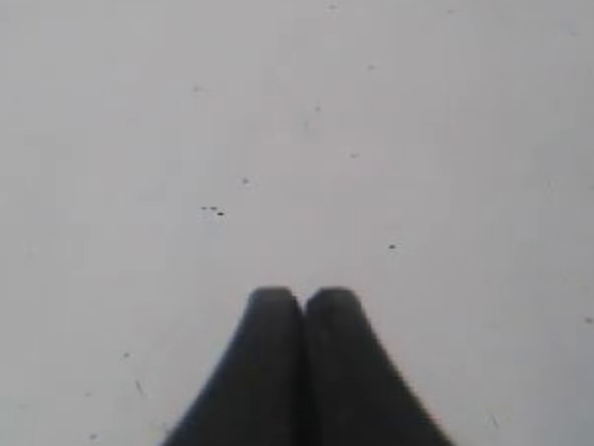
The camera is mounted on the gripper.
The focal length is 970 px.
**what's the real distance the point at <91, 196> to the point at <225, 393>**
approximately 25.2 cm

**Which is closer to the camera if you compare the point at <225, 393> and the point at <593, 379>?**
the point at <225, 393>

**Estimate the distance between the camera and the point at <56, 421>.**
approximately 27.3 cm

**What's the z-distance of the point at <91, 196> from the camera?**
approximately 33.4 cm

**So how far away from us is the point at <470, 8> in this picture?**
approximately 38.2 cm

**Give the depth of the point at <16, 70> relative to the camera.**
approximately 39.4 cm

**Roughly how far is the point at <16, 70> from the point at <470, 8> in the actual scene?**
approximately 18.7 cm

